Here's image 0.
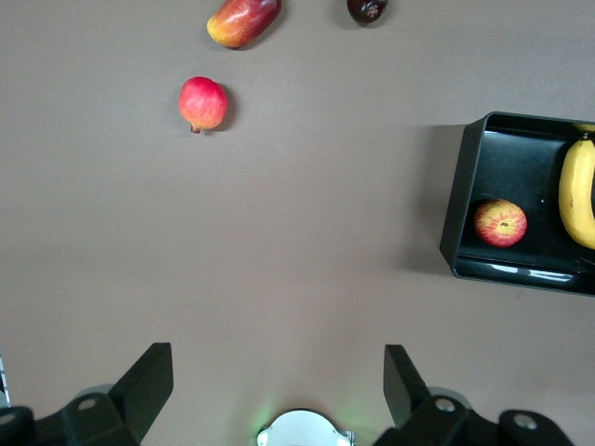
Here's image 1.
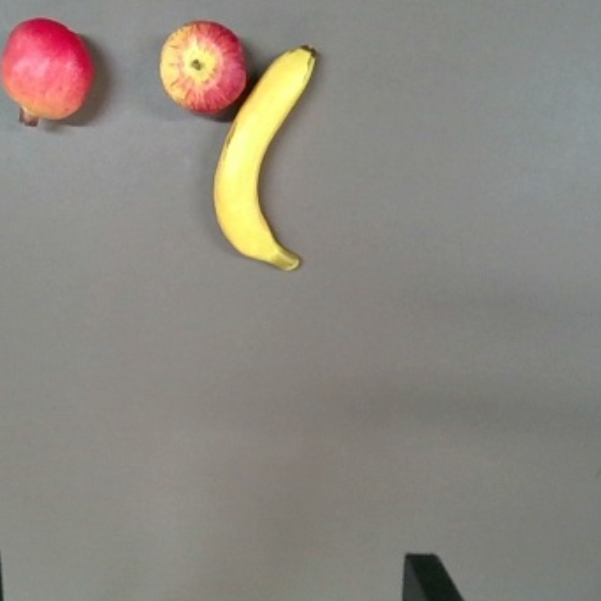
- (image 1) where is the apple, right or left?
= left
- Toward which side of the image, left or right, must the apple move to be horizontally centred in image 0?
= left
